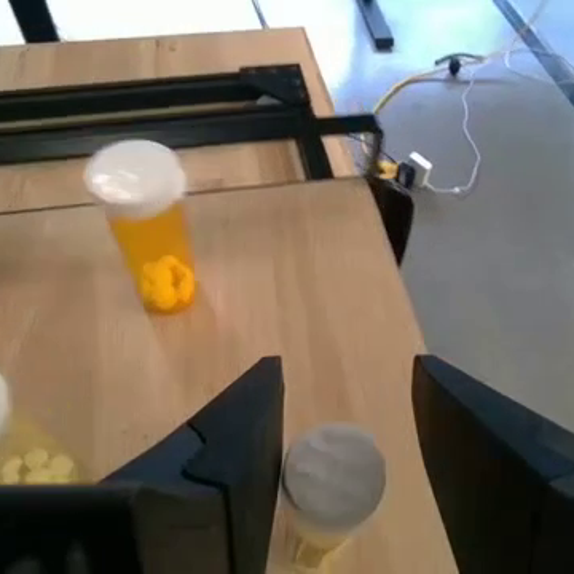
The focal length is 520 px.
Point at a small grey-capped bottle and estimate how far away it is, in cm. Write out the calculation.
Pixel: (334, 477)
Endpoints: (286, 499), (381, 499)
Apparent size = 381 - 286 = 95 px
Real size ~ 1.7 cm
Distance from the camera = focal length * real size / apparent size = 520 * 1.7 / 95 = 9.3 cm
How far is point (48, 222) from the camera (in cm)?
21.4
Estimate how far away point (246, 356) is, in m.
0.182
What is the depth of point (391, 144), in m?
1.762
